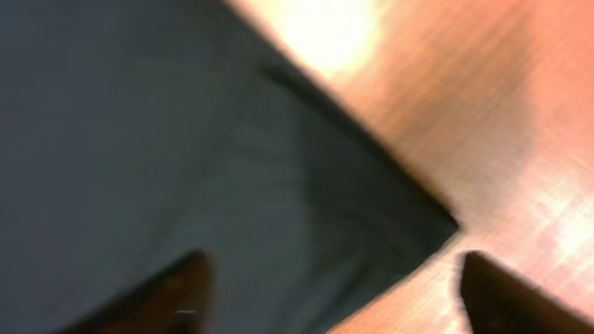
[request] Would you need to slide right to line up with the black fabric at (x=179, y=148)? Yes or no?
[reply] no
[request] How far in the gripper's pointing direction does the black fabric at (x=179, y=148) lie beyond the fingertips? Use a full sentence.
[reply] Depth-wise, along the approach, the black fabric at (x=179, y=148) lies in front of the fingers by 10.8 cm.
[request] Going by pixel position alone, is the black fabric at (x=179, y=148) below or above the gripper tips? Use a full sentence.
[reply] In the image, the black fabric at (x=179, y=148) is above the gripper tips.
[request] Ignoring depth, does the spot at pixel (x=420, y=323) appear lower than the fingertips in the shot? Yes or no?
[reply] Yes.
